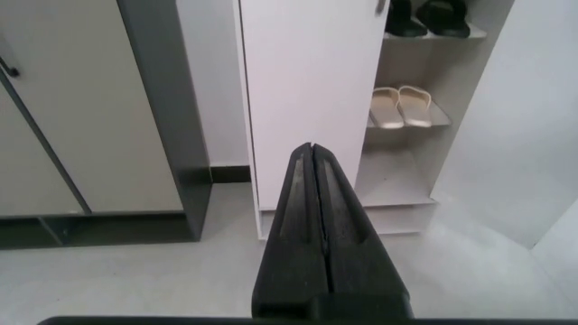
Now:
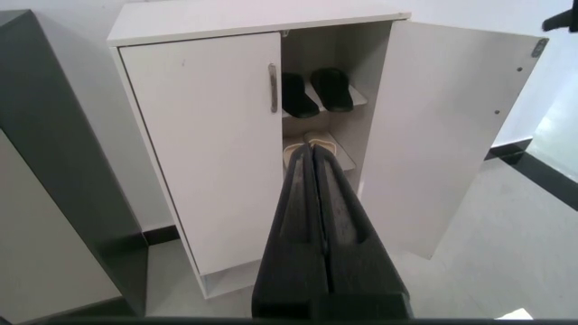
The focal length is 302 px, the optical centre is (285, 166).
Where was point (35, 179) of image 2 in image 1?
[133, 49]
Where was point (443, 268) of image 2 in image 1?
[541, 273]
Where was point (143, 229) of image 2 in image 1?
[211, 164]
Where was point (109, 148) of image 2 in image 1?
[197, 67]
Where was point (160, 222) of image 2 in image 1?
[228, 161]
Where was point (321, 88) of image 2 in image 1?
[431, 19]
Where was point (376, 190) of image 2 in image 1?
[476, 147]
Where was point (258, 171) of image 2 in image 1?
[346, 91]
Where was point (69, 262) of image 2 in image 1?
[144, 157]
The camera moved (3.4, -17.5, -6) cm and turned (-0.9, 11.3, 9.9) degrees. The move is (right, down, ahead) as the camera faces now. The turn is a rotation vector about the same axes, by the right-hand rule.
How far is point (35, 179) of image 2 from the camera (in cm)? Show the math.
Match in image 1: (133, 49)
Lens distortion: small
With the camera's turn undone = (133, 49) rotated by (0.9, -11.3, -9.9) degrees = (26, 64)
Disparity in y = 64 − 179 = -115 px
Pixels from centre = 64 − 166 = -102 px
Depth = (focal length × move down − pixels from centre × move ahead) / disparity = (302 × (-17.5) − (-102) × (-6)) / (-115) = (-5285 − 612) / (-115) = -5897 / (-115) = 51.3 cm
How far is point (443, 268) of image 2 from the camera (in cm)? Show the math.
Match in image 1: (541, 273)
Lens distortion: small
With the camera's turn undone = (541, 273) rotated by (0.9, -11.3, -9.9) degrees = (463, 219)
Disparity in y = 219 − 268 = -49 px
Pixels from centre = 219 − 166 = 53 px
Depth = (focal length × move down − pixels from centre × move ahead) / disparity = (302 × (-17.5) − 53 × (-6)) / (-49) = (-5285 − (-318)) / (-49) = -4967 / (-49) = 101.4 cm
